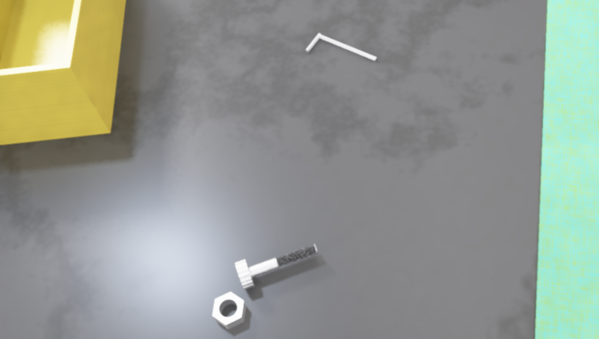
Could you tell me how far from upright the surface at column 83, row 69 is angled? 0°
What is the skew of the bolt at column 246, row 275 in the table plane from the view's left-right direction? 19°
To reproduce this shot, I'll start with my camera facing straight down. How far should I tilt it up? 32°
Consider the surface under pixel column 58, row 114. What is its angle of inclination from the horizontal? 90°
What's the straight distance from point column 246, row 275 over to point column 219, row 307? 0.03 m
